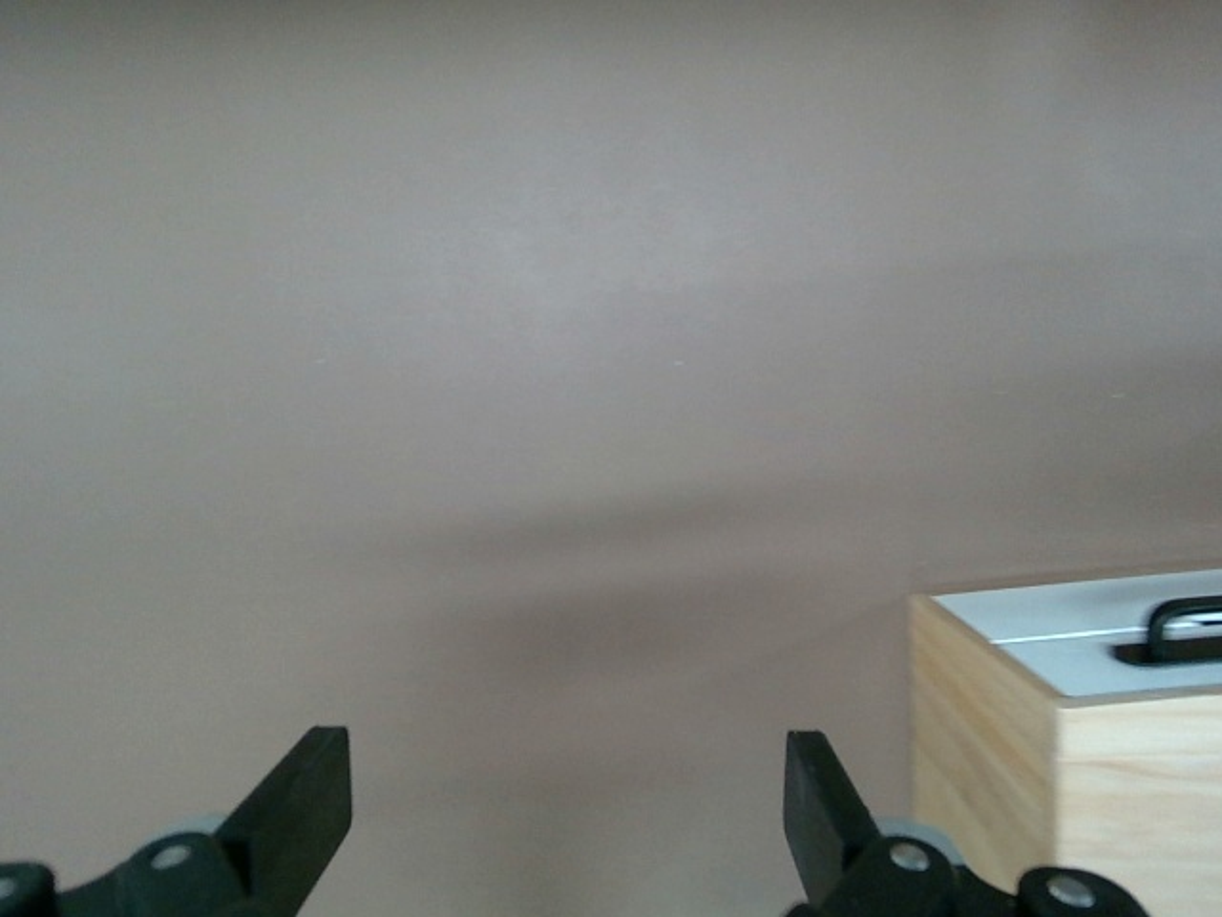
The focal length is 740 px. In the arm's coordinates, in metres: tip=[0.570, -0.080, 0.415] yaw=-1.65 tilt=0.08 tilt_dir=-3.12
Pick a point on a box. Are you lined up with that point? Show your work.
Box: at (1066, 755)
Going straight down, the gripper lands at: (599, 459)
Offset right in the picture ≈ 0.253 m
Offset up in the picture ≈ -0.136 m
Picture right, in the arm's axes = (cos(yaw), sin(yaw)) = (cos(-1.65), sin(-1.65)) = (-0.079, -0.997)
Picture up, in the arm's axes = (-sin(yaw), cos(yaw)) = (0.997, -0.079)
Move = offset right × picture right + offset up × picture up = 0.253 × (-0.079, -0.997) + (-0.136) × (0.997, -0.079) = (-0.156, -0.241) m
Goal = tip + move = (0.570, -0.080) + (-0.156, -0.241) = (0.414, -0.321) m
Distance to move = √((-0.156)² + (-0.241)²) = 0.287 m
Lined up (within 0.02 m)? 0.287 ≥ 0.02, so no
